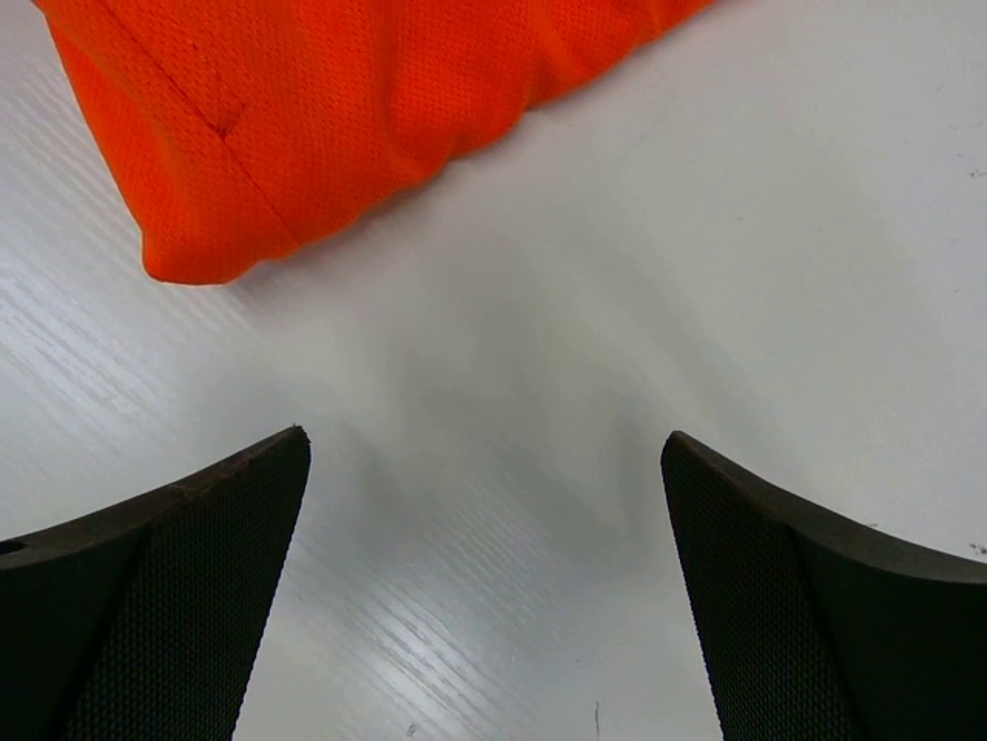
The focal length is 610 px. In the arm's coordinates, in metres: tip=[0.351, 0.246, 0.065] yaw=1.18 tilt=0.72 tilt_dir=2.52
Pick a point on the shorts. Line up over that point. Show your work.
Shorts: pixel (340, 108)
Where the gripper would land: (460, 398)
Error right in the image ≈ -0.031 m
Error up in the image ≈ 0.079 m
Image right, in the arm's axes = (cos(yaw), sin(yaw)) = (cos(1.18), sin(1.18)) = (0.381, 0.925)
Image up, in the arm's axes = (-sin(yaw), cos(yaw)) = (-0.925, 0.381)
Move = error right × image right + error up × image up = -0.031 × (0.381, 0.925) + 0.079 × (-0.925, 0.381) = (-0.085, 0.001) m
Target = tip + move = (0.351, 0.246) + (-0.085, 0.001) = (0.266, 0.247) m
Distance to move = √((-0.085)² + 0.001²) = 0.085 m
Lined up to begin with (within 0.02 m)? 0.085 ≥ 0.02, so no
